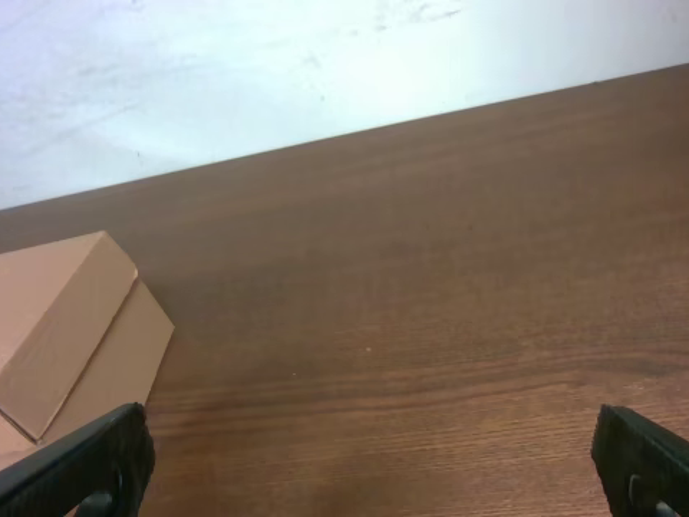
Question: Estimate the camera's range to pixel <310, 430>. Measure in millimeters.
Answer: The depth is 280 mm.

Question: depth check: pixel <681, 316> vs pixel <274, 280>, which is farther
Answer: Pixel <274, 280>, it's more distant.

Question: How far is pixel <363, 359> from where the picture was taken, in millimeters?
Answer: Around 312 mm.

